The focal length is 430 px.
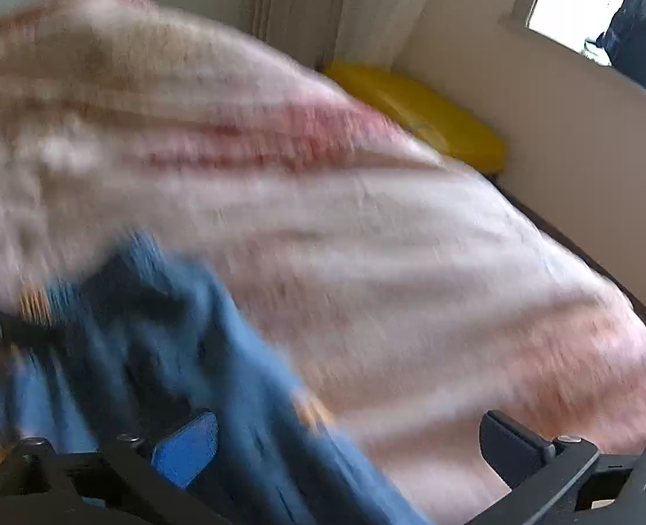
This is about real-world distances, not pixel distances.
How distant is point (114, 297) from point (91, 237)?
0.08 meters

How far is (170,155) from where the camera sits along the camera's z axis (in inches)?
12.15

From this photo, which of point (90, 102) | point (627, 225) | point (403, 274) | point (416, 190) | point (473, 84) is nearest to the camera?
point (403, 274)

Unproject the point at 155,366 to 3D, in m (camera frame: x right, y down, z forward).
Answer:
(-0.078, 0.046, 0.188)

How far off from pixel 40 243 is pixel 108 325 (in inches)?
4.98

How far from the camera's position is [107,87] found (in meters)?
0.38

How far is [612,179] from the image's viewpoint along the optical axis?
113.5 centimetres

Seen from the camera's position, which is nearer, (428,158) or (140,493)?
(140,493)

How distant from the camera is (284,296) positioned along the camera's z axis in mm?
236

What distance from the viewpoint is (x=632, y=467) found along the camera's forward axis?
0.07 m

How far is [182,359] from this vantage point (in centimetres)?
19.0

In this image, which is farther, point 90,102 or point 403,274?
point 90,102

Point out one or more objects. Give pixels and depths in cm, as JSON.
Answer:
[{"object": "bed cover", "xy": [402, 260], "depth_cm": 25.6}, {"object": "pants", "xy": [182, 329], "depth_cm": 19.9}]

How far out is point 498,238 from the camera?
0.28 m

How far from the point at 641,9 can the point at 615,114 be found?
0.41m

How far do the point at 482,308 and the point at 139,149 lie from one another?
276mm

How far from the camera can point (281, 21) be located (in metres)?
1.82

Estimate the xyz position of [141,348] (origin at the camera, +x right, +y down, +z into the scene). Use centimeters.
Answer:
(-8.8, 3.9, 19.3)
